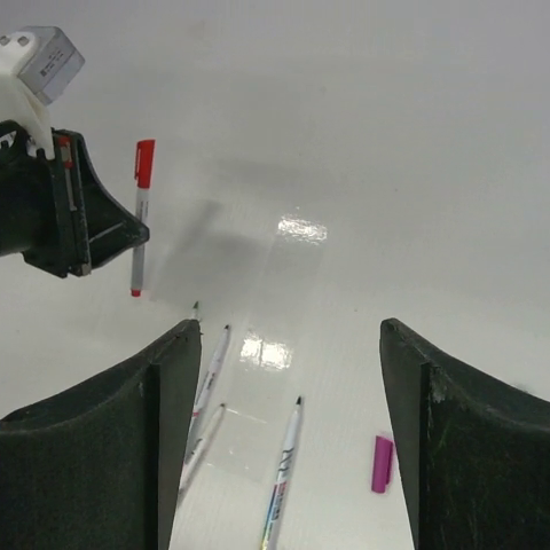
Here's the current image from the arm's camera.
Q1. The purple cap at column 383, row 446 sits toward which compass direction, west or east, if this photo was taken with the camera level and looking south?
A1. west

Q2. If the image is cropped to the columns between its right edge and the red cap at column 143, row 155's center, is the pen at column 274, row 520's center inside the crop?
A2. yes

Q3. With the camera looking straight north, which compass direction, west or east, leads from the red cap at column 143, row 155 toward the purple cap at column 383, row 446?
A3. east

